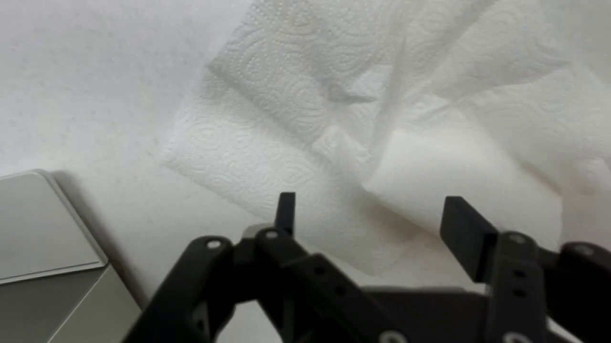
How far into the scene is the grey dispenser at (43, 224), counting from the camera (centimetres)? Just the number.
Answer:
28.4
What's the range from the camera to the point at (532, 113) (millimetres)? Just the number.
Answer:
207
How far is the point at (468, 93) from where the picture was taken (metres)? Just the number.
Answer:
0.219
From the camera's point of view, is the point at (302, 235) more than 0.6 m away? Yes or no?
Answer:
no
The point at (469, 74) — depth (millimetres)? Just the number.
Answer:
213
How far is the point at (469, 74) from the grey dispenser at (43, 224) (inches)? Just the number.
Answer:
13.2
